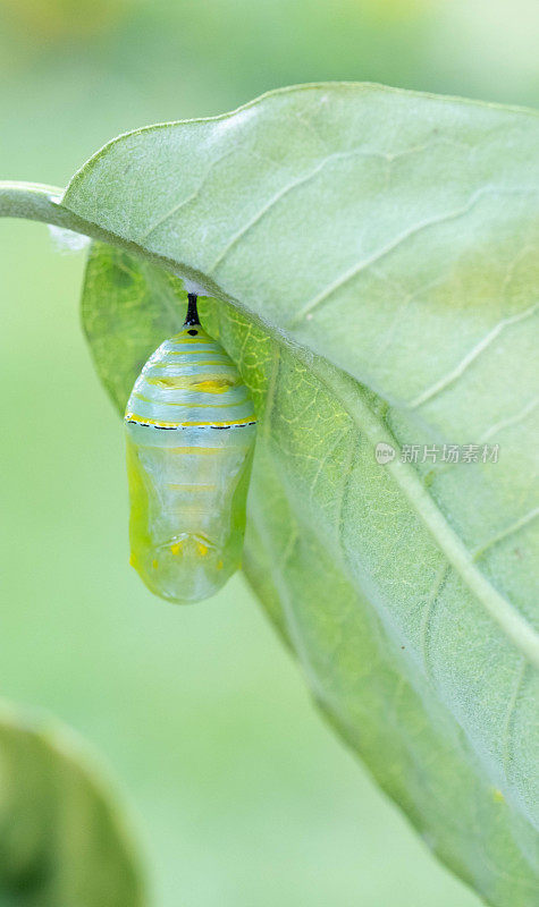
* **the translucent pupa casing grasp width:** 0.4 inches.
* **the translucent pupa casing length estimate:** 1.0 inches.
